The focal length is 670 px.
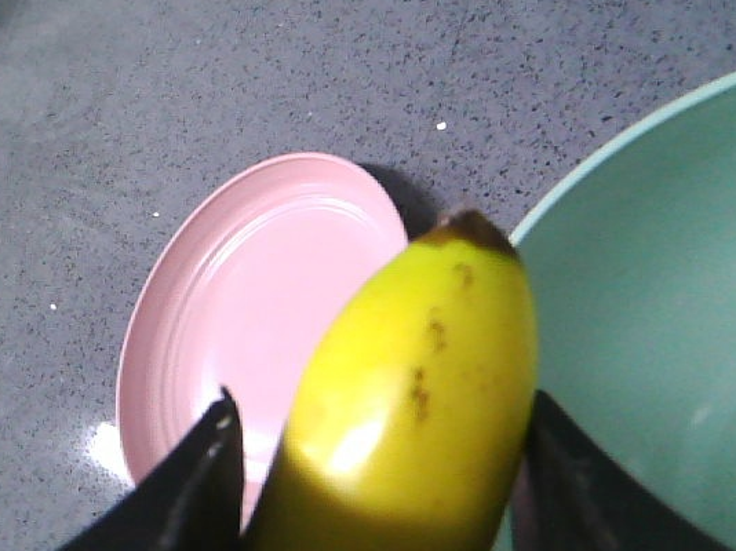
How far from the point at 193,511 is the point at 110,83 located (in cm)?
59.1

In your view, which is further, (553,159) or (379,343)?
(553,159)

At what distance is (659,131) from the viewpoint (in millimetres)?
172

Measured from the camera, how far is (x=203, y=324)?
0.391 metres

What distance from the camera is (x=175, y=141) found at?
0.496m

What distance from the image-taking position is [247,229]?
39.1 centimetres

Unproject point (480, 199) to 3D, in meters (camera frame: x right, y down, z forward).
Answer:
(0.052, -0.036, 0.313)

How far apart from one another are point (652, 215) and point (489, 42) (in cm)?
19.0

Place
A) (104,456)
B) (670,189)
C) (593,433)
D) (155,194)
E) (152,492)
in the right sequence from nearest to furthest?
(152,492) → (670,189) → (593,433) → (104,456) → (155,194)

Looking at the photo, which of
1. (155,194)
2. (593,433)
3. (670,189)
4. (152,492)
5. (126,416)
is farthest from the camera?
(155,194)

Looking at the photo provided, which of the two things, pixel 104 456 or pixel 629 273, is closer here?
pixel 629 273

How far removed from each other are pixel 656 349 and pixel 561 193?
0.063 metres

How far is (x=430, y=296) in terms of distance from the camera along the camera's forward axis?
0.308ft

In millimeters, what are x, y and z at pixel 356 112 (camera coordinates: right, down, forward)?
(-7, -95, 389)

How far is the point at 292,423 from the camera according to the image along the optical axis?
0.326 feet

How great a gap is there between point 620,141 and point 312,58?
0.298 m

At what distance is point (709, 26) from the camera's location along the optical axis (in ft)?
0.914

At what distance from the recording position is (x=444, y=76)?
0.357 metres

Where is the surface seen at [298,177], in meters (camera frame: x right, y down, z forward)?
(-0.038, -0.053, 0.363)

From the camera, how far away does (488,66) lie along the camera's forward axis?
341mm

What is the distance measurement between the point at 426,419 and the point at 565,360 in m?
0.124

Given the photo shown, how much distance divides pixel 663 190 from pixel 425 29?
0.766 feet

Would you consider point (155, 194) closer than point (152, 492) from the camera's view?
No
